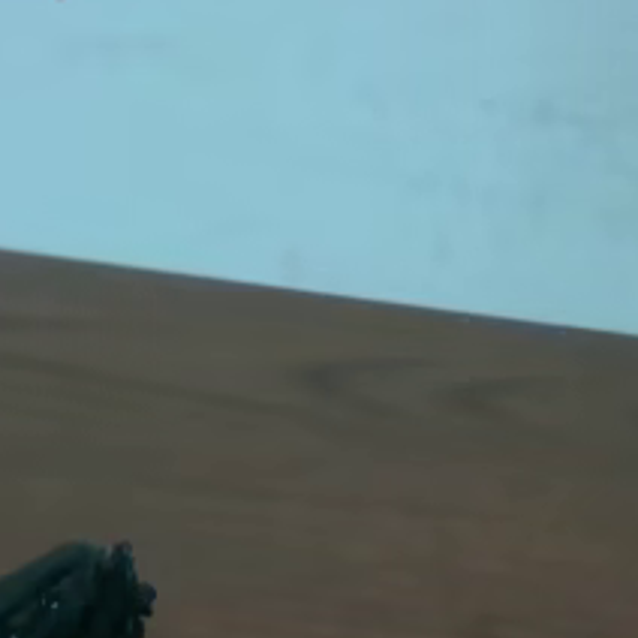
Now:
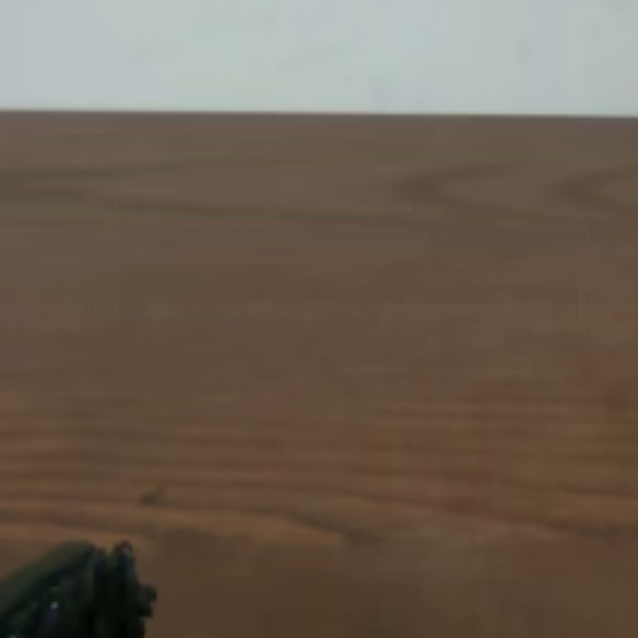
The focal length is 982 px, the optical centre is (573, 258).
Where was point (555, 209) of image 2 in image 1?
[447, 416]
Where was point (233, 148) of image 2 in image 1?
[136, 310]
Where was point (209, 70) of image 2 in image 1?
[125, 226]
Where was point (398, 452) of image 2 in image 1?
out of view
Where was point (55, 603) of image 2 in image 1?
on the gripper
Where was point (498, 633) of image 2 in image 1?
out of view
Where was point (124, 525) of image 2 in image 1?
out of view
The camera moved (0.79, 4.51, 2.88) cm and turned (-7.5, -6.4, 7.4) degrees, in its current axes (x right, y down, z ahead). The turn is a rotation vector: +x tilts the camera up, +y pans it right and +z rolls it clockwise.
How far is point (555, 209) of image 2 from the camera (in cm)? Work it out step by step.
In image 1: (447, 416)
Lens distortion: small
Without the rotation = (447, 416) rotated by (7.5, 6.4, -7.4) degrees = (571, 293)
Shift in y = 293 − 209 = 84 px
Pixels from centre = 293 − 258 = 35 px
Depth = (focal length × move down − pixels from centre × move ahead) ÷ shift = (982 × 4.51 − 35 × 2.88) ÷ 84 = (4428.82 − 100.8) ÷ 84 = 4328.02 ÷ 84 = 51.5 cm
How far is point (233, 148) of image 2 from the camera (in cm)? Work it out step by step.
In image 1: (136, 310)
Lens distortion: small
Without the rotation = (136, 310) rotated by (7.5, 6.4, -7.4) degrees = (264, 229)
Shift in y = 229 − 148 = 81 px
Pixels from centre = 229 − 258 = -29 px
Depth = (focal length × move down − pixels from centre × move ahead) ÷ shift = (982 × 4.51 − (-29) × 2.88) ÷ 81 = (4428.82 − (-83.52)) ÷ 81 = 4512.34 ÷ 81 = 55.7 cm
